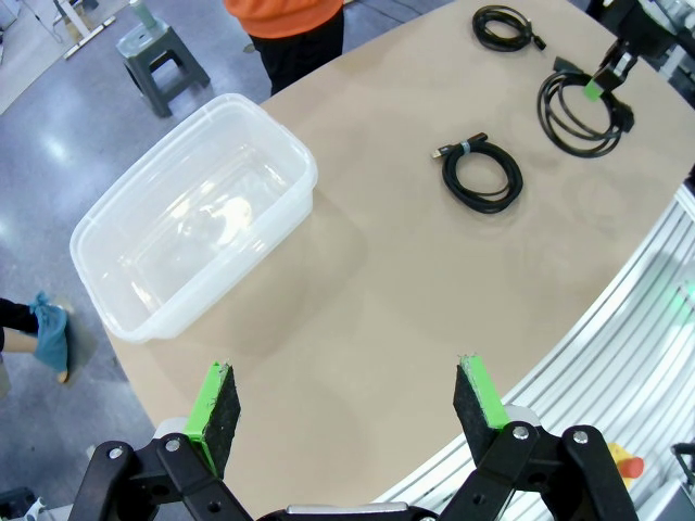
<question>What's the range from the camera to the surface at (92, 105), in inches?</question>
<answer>75.6 in.</answer>
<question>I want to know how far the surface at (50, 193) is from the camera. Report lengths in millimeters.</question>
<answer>1755 mm.</answer>
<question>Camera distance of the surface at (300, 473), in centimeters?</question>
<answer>45.9 cm.</answer>
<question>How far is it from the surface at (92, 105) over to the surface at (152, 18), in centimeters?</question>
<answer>82.8 cm.</answer>
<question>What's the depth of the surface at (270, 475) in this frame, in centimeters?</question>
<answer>46.0 cm.</answer>
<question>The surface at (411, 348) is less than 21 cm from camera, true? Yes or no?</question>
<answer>No.</answer>
